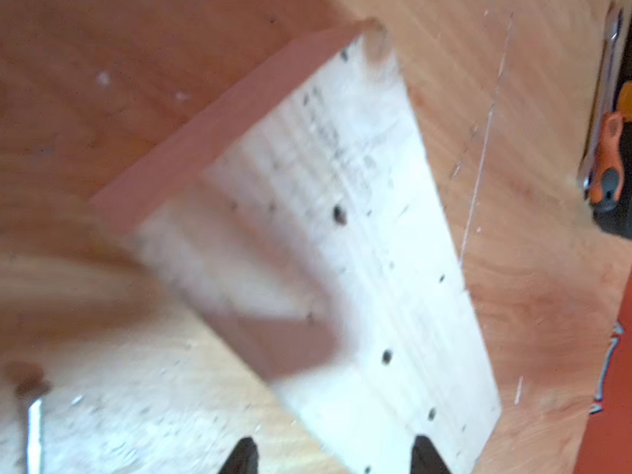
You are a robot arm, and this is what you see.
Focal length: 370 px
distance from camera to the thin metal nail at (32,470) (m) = 0.10
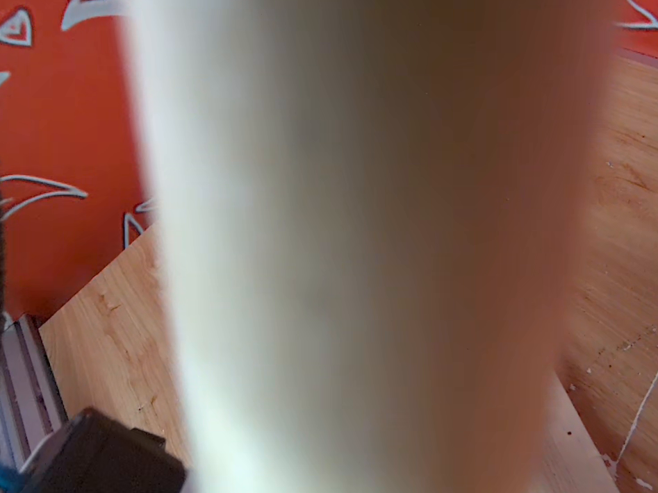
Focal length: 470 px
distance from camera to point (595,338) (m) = 0.38
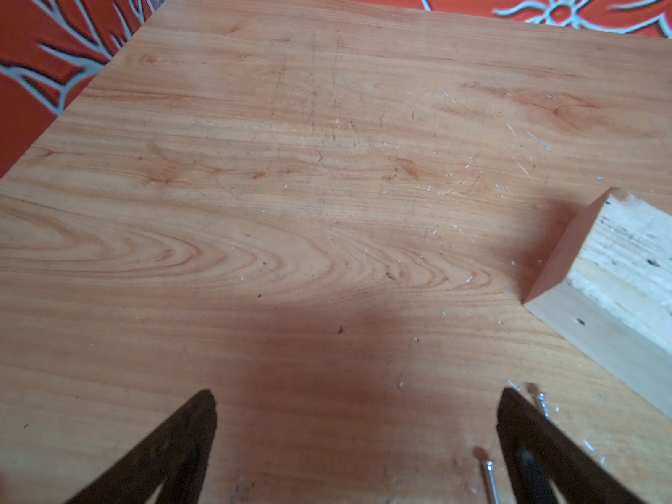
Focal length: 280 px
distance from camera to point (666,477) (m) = 0.13
